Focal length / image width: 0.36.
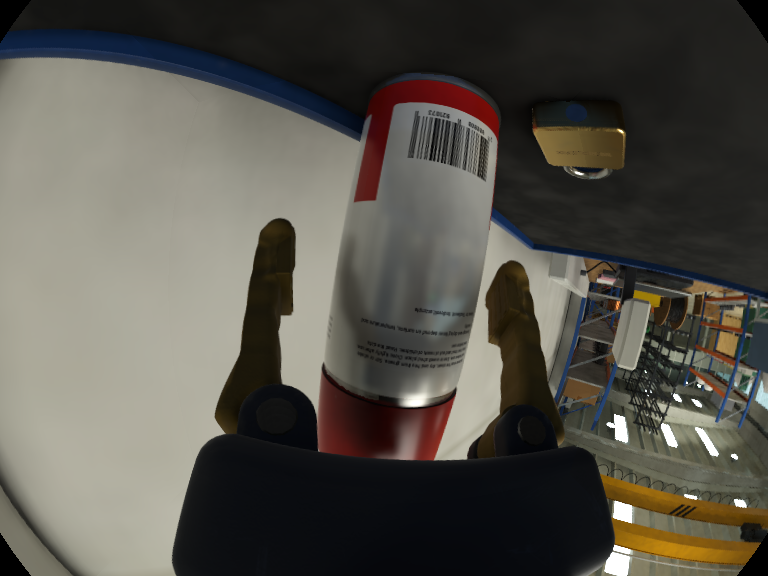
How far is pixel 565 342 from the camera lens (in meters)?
2.453

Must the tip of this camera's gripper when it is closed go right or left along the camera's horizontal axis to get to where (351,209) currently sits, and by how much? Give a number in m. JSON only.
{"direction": "left", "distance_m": 0.020}

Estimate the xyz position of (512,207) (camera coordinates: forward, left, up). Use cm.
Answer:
(24.6, -12.8, 8.0)

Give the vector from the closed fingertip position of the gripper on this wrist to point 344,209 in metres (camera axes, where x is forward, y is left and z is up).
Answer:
(0.204, 0.058, 0.087)

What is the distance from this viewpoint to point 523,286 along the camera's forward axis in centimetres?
11.9

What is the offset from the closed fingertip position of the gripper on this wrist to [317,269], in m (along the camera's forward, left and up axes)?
(0.193, 0.088, 0.009)

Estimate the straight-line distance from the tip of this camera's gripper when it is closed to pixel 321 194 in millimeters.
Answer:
218

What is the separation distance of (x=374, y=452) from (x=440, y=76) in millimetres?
151

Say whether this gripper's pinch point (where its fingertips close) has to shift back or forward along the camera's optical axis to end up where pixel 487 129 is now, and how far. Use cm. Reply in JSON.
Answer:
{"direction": "back", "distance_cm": 4.3}

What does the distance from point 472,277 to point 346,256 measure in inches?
1.90

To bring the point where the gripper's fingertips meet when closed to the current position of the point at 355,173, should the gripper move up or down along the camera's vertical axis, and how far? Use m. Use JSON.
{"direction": "up", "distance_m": 0.034}

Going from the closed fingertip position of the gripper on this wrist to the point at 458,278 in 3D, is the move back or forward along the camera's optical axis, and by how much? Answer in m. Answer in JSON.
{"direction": "back", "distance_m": 0.041}

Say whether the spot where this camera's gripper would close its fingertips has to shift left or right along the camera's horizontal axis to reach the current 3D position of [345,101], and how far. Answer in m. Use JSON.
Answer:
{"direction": "left", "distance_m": 0.027}

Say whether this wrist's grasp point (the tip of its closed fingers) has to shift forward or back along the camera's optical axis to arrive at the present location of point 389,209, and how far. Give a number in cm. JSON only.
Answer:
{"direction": "back", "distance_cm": 4.4}

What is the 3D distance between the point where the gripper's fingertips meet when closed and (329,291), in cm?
22.6

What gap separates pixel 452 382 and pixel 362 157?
0.321 ft

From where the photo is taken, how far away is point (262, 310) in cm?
8.0

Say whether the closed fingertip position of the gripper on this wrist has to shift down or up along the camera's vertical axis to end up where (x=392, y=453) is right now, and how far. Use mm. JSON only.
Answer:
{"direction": "down", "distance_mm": 80}

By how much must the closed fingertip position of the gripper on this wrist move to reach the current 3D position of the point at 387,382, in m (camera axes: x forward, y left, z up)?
(-0.041, 0.006, -0.047)

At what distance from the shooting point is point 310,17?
0.187 ft
